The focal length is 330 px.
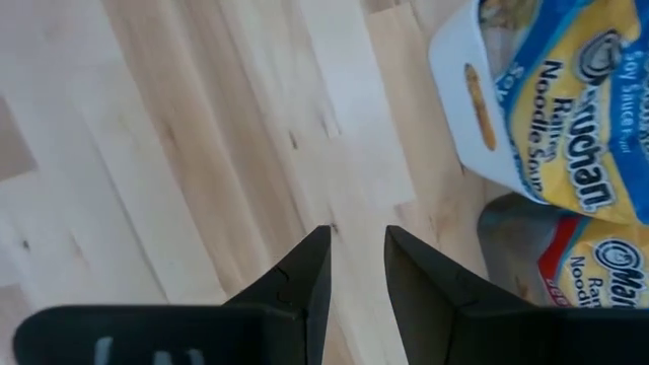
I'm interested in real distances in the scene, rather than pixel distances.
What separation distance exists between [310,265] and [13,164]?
27.5cm

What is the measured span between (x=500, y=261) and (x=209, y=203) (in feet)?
0.770

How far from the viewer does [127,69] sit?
23.3 cm

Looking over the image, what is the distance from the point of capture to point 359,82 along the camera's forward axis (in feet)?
0.834

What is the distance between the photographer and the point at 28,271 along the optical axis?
24.7 cm

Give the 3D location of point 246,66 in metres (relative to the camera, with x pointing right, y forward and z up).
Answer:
(-0.059, 0.243, 0.088)

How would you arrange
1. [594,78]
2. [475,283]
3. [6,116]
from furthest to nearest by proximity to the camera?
1. [6,116]
2. [594,78]
3. [475,283]

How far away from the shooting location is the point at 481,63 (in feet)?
0.604

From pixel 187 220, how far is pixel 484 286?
0.775 ft

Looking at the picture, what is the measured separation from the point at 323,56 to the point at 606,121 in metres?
0.178

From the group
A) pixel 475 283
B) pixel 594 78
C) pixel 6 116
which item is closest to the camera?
pixel 475 283

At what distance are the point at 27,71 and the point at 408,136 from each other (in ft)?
0.921

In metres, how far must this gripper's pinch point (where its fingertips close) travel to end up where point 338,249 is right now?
0.167

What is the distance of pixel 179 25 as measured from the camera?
0.233 metres

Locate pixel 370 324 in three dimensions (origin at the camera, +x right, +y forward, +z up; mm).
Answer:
(39, 287, -123)

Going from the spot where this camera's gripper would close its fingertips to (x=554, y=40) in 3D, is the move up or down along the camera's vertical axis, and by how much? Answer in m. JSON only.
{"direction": "up", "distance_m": 0.085}

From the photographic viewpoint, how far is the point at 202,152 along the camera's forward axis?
0.248 metres

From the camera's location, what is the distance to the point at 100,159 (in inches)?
9.47

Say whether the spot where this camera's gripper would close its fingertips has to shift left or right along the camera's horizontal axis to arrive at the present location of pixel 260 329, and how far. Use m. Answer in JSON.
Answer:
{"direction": "left", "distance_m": 0.018}

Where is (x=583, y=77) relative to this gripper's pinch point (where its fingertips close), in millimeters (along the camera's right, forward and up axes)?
(102, 32, 65)

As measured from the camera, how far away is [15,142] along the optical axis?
0.761 feet

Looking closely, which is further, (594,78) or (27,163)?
(27,163)

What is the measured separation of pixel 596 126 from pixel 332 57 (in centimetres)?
17.1

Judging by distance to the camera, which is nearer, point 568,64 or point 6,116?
point 568,64

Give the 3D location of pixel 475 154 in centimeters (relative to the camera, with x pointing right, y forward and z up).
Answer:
(11.1, 24.3, 2.2)

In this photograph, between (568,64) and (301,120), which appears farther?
(301,120)

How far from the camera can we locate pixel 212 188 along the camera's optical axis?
0.253m
